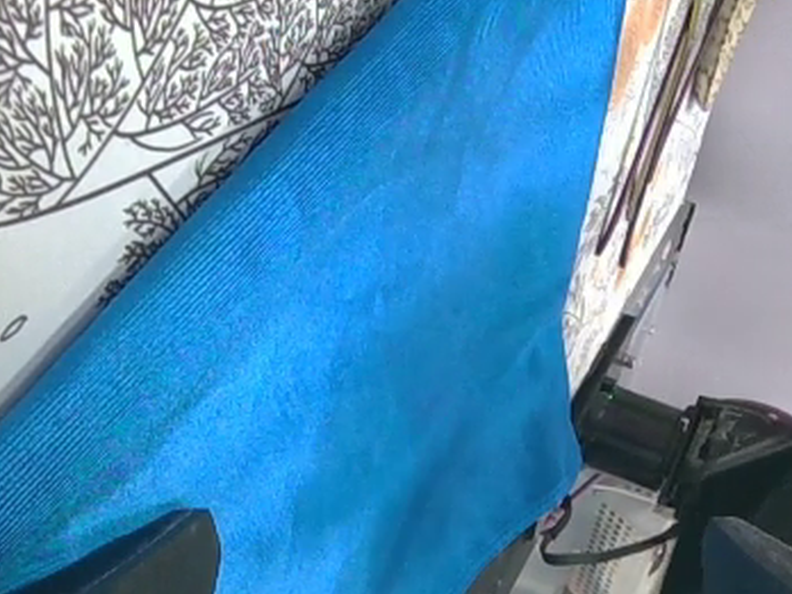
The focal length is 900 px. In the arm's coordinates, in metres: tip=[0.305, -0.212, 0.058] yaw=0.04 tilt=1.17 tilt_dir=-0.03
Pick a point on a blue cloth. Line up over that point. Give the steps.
Blue cloth: at (331, 369)
Where the gripper would land: (249, 453)
Offset right in the image ≈ 0.027 m
Offset up in the image ≈ -0.006 m, ignoring height (the point only appears above the landing spot because of the viewpoint)
Image right, in the arm's axes = (cos(yaw), sin(yaw)) = (cos(0.04), sin(0.04)) = (0.999, 0.040)
Image up, in the arm's axes = (-sin(yaw), cos(yaw)) = (-0.040, 0.999)
Move = offset right · image right + offset up · image up = 0.027 · (0.999, 0.040) + (-0.006) · (-0.040, 0.999) = (0.027, -0.005) m
Target = tip + move = (0.305, -0.212) + (0.027, -0.005) = (0.332, -0.217) m
Length of the move = √(0.027² + (-0.005)²) = 0.027 m
Lined up before the move (within 0.02 m)? 0.027 ≥ 0.02, so no
